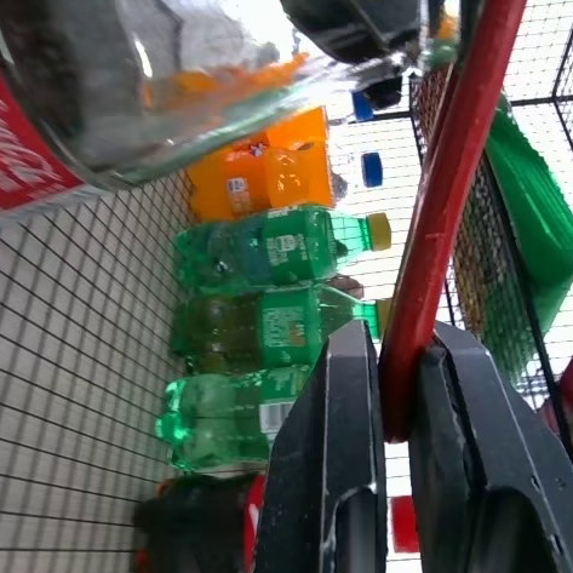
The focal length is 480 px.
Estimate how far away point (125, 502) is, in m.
0.272
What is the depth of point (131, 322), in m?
0.301
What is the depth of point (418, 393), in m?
0.077
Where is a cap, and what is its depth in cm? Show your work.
Pixel: (378, 223)
Edges: (376, 213), (383, 250)
Apparent size = √((383 − 376)² + (250 − 213)²) = 38 px
Physical size ≈ 2.9 cm
Depth = focal length × physical size ÷ apparent size = 480 × 2.9 ÷ 38 = 36.6 cm
